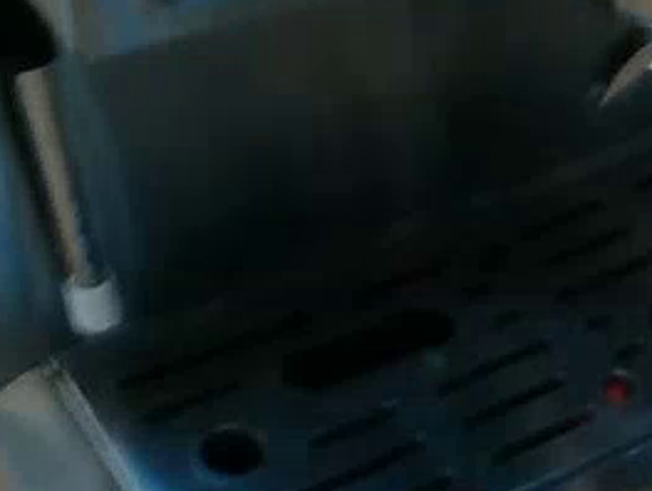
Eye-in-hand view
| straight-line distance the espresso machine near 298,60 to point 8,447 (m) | 0.14 |
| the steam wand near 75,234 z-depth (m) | 0.41 |
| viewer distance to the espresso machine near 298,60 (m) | 0.43 |
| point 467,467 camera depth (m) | 0.42 |
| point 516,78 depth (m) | 0.48 |
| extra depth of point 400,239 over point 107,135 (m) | 0.08 |
